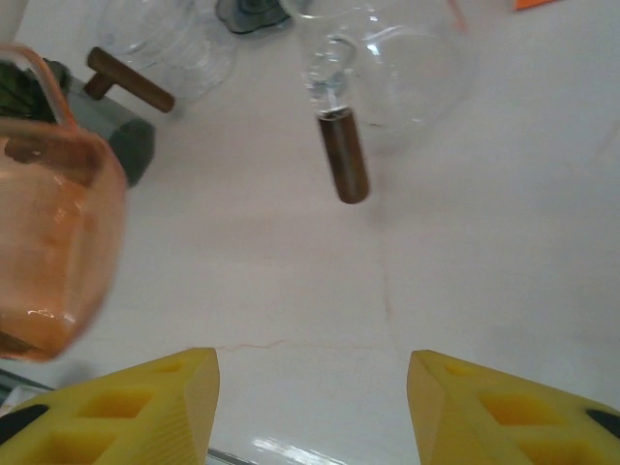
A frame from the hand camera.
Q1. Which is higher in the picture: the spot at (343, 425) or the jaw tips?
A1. the jaw tips

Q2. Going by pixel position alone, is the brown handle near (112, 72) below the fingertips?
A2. no

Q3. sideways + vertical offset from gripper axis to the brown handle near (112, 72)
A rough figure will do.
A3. left: 17 centimetres / up: 5 centimetres

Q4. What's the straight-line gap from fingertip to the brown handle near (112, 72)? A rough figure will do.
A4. approximately 33 centimetres

